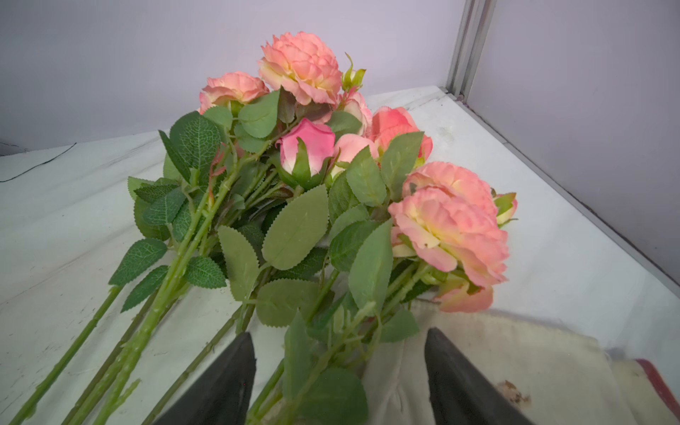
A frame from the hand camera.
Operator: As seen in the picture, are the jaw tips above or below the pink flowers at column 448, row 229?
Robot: below
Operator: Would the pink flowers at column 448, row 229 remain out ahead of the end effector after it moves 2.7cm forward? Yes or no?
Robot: yes
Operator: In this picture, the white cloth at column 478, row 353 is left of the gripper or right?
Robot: right
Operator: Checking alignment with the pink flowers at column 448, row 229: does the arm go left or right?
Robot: right
